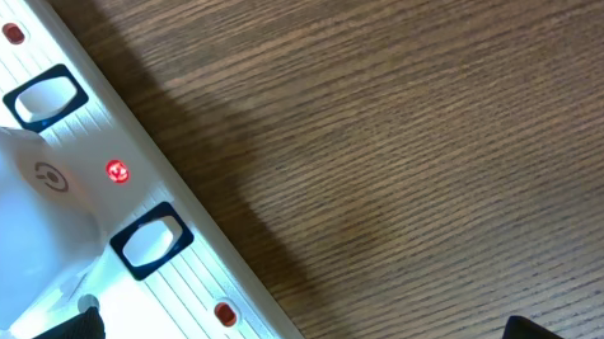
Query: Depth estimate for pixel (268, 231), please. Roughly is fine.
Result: about 14 centimeters
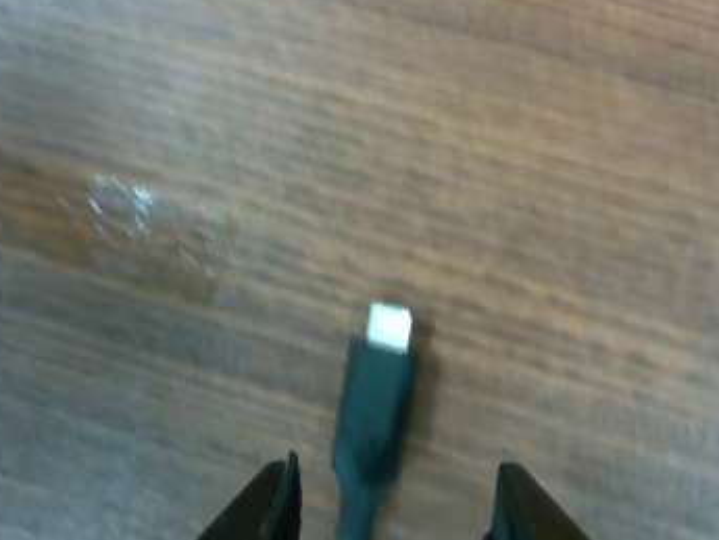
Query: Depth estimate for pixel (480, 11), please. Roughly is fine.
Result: about 11 centimeters
